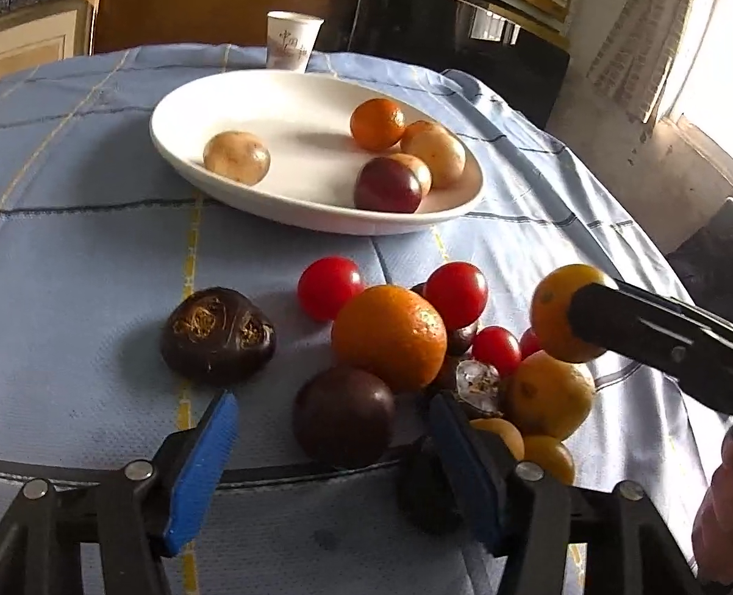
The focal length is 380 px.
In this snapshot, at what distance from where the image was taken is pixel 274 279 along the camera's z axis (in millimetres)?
192

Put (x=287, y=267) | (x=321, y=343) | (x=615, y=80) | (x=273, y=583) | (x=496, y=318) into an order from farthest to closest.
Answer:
1. (x=615, y=80)
2. (x=496, y=318)
3. (x=287, y=267)
4. (x=321, y=343)
5. (x=273, y=583)

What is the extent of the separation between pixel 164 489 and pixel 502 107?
68.5 cm

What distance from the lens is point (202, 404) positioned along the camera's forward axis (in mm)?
138

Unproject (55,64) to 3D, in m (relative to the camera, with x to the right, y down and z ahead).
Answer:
(-0.468, -0.372, 0.341)

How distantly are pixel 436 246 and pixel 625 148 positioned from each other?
1.527 m

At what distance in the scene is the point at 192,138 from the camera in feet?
0.791

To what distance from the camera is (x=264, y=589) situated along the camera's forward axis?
0.319 ft

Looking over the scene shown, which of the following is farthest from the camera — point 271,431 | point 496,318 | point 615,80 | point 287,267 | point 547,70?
point 547,70

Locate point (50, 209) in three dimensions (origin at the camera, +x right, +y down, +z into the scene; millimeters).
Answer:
(-203, -60, 175)

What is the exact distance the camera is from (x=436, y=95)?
539 millimetres

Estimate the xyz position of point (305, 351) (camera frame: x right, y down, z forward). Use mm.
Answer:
(-28, 25, 169)

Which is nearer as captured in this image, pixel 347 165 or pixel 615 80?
pixel 347 165

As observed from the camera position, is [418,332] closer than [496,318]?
Yes

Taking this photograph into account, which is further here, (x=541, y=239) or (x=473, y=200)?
(x=541, y=239)

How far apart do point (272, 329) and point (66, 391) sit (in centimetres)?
9.7

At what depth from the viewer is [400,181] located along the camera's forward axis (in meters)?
0.208

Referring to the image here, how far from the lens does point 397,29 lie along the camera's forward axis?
3.416 ft

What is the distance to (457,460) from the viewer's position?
94 millimetres

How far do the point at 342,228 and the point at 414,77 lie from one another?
51.1 cm

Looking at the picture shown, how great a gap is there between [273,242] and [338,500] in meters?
0.142

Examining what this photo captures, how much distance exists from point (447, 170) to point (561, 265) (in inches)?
5.08

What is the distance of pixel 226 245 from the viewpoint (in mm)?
197
